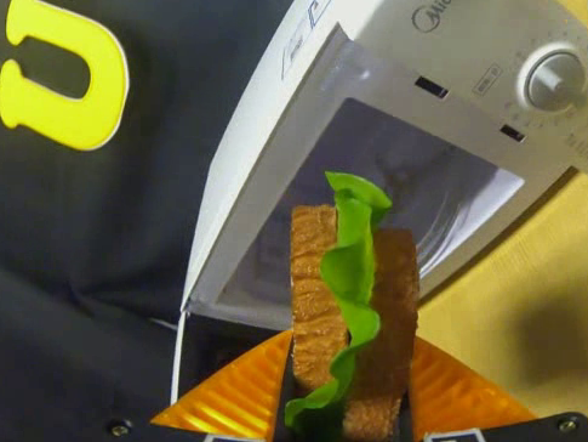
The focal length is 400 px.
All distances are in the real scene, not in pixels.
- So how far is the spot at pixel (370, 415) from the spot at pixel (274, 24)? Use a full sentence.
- A string stretched from the spot at pixel (370, 415) to the spot at pixel (274, 24) would measure 0.597 m.
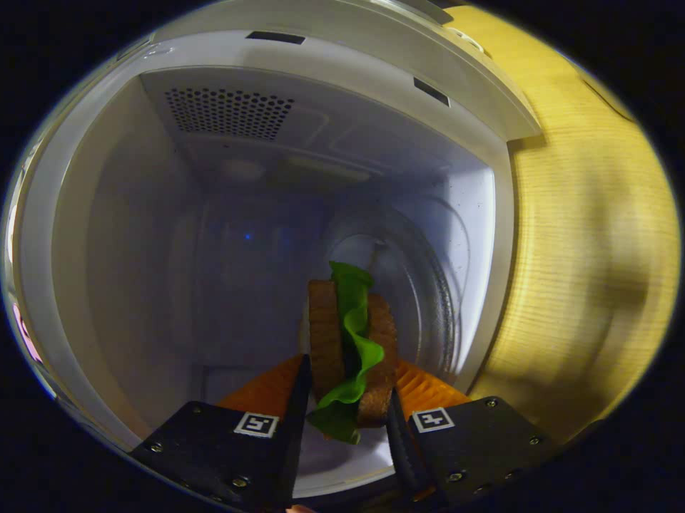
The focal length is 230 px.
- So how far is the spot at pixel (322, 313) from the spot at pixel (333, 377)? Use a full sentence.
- A string stretched from the spot at pixel (322, 313) to the spot at pixel (333, 377) would measure 0.036 m.
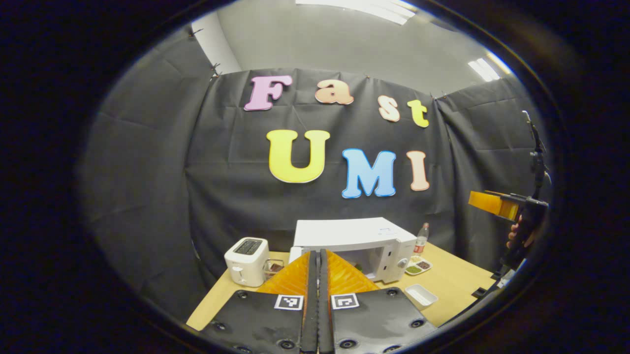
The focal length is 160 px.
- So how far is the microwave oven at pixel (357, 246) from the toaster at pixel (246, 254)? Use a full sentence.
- A string stretched from the microwave oven at pixel (357, 246) to the toaster at pixel (246, 254) would measure 0.400 m.
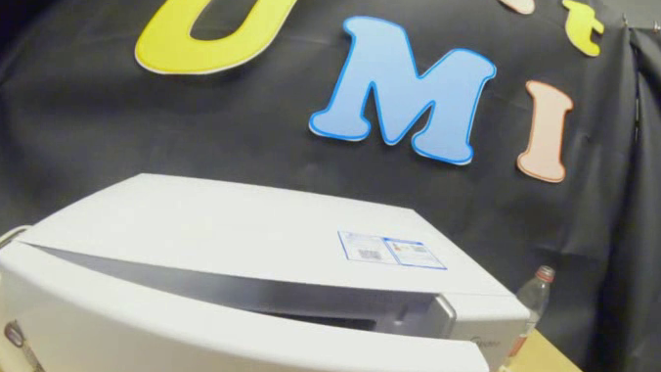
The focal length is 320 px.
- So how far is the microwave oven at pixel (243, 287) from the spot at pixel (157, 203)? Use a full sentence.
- A string stretched from the microwave oven at pixel (243, 287) to the spot at pixel (157, 203) would measure 0.174 m.
